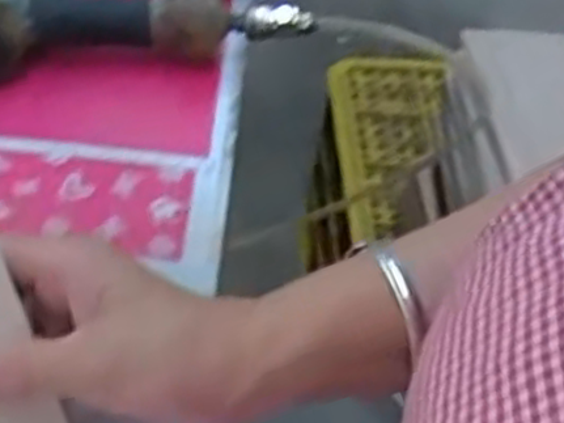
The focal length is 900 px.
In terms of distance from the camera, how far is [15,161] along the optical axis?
0.525 m

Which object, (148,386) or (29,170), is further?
(29,170)

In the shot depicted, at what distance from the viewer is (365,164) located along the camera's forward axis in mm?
1098

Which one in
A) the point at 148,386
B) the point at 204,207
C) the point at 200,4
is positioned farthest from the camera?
the point at 200,4

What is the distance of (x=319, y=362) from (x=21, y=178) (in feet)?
0.761

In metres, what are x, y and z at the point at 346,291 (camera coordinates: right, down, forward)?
(0.026, 0.033, 0.389)

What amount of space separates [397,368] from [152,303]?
10.8 centimetres

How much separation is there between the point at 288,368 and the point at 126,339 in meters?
0.068

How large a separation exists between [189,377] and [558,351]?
0.174 m

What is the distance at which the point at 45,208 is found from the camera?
0.507 metres

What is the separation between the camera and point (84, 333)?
35.5 cm

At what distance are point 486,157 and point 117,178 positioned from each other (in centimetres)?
37.1

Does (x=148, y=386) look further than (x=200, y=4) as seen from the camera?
No

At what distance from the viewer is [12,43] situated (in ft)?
1.773

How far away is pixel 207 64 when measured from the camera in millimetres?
592

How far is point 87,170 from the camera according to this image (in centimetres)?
52.7

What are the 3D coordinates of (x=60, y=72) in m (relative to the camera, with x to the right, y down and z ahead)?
(-0.144, -0.090, 0.571)

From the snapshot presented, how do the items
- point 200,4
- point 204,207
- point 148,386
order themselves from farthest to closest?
point 200,4
point 204,207
point 148,386

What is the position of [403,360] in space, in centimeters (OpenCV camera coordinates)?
(4.9, 6.1, 39.3)

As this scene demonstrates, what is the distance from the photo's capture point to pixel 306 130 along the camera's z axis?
1424 mm

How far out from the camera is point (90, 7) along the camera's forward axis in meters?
0.585

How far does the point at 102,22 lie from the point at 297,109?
830 millimetres
